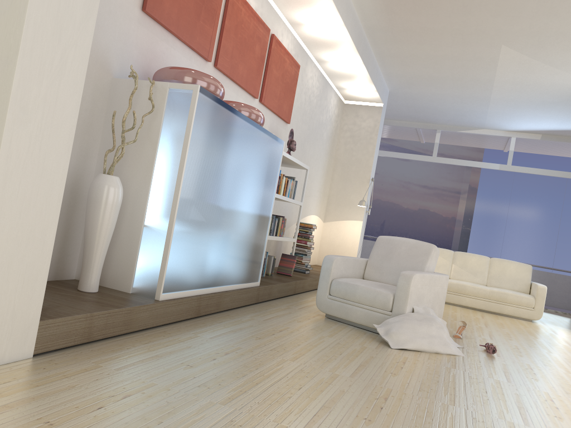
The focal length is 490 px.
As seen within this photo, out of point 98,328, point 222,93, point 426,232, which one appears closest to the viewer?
point 98,328

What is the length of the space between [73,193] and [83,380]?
155 cm

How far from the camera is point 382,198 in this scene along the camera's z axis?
1626 cm

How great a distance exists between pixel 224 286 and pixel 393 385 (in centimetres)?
169

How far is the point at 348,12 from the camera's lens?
593 centimetres

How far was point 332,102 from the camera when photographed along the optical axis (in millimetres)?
8357

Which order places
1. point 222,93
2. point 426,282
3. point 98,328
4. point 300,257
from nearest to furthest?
point 98,328 → point 222,93 → point 426,282 → point 300,257

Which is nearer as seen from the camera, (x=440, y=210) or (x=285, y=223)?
(x=285, y=223)

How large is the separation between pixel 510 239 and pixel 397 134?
3725 mm

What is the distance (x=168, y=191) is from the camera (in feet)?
10.4

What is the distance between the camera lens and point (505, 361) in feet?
13.1

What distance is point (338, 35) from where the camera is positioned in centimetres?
620

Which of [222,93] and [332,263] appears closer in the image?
[222,93]

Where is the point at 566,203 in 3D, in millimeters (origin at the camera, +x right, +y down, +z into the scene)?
(5739, -222, 10107)

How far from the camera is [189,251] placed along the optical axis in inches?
133

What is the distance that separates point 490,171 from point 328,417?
9680 mm

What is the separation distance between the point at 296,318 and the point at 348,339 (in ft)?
2.06

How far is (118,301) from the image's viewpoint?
9.45 ft

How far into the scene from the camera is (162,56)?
12.7 feet

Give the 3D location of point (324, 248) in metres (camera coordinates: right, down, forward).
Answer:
(0.71, 0.63, 9.02)

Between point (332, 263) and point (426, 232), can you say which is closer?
point (332, 263)

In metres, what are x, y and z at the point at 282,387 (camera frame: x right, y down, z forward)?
(-0.01, 0.84, 2.38)

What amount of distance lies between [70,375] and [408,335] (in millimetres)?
2553
